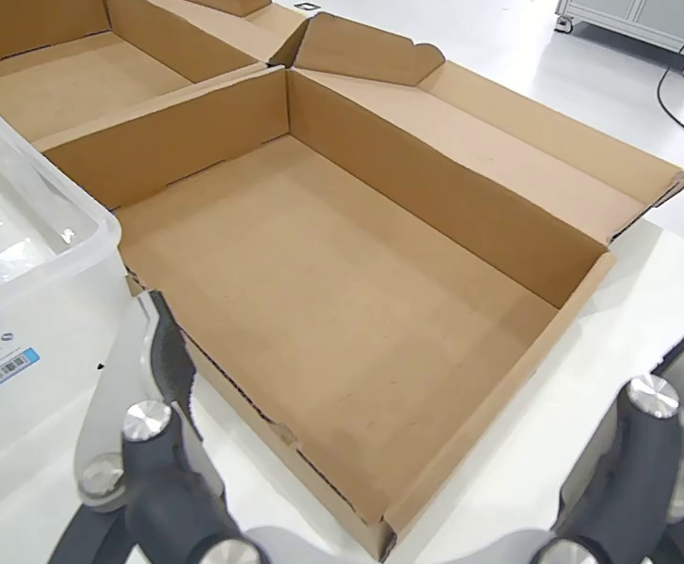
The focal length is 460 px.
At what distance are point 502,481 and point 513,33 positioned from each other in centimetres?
288.7

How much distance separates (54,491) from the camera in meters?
0.256

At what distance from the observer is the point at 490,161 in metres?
0.358

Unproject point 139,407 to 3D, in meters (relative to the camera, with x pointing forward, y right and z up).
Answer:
(0.092, -0.037, -0.023)

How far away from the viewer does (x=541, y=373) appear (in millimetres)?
295

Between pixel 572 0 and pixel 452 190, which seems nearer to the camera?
pixel 452 190

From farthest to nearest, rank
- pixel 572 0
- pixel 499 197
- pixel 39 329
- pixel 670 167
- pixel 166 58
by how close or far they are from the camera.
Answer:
1. pixel 572 0
2. pixel 166 58
3. pixel 670 167
4. pixel 499 197
5. pixel 39 329

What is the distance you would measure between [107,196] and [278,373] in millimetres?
205

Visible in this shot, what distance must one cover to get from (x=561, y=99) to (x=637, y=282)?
6.422ft

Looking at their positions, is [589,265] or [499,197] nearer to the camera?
[589,265]

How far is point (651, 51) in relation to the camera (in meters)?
2.485

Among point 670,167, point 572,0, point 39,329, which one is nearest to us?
point 39,329

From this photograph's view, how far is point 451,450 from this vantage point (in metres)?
0.184

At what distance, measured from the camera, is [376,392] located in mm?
287

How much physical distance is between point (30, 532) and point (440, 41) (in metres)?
2.593

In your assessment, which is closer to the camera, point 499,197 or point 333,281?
point 499,197

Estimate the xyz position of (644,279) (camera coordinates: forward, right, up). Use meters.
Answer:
(0.351, 0.254, 0.001)

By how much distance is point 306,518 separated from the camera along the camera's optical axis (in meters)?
0.244

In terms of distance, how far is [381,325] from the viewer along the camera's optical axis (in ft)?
1.048

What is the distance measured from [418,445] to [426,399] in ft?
0.098

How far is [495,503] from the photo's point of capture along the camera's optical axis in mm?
242

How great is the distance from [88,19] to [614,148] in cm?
64.8

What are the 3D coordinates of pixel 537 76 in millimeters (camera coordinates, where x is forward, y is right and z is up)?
(2095, 950, 1025)
